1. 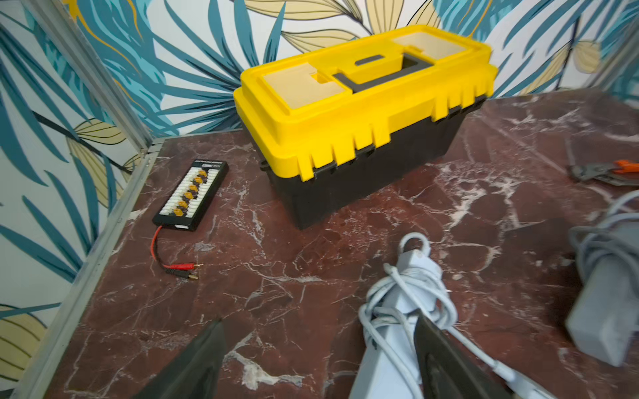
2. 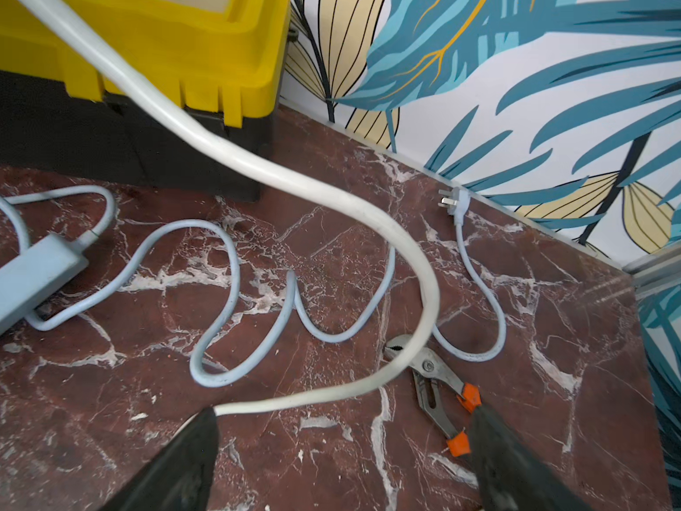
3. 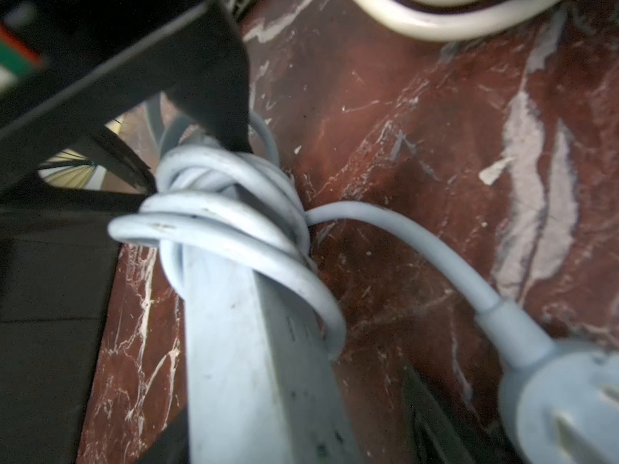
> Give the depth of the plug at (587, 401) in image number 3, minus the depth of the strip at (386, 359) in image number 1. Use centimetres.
-15.1 centimeters
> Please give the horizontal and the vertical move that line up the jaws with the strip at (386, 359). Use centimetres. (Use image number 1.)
right: 6.3 centimeters and down: 13.2 centimeters
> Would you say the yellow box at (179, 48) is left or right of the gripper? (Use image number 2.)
left
